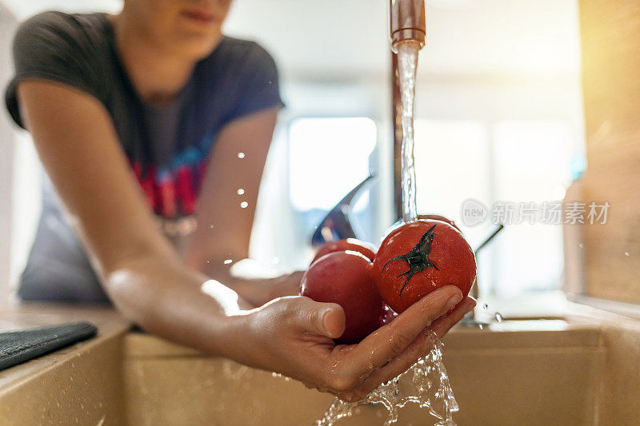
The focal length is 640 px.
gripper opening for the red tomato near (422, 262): 0.072 metres.
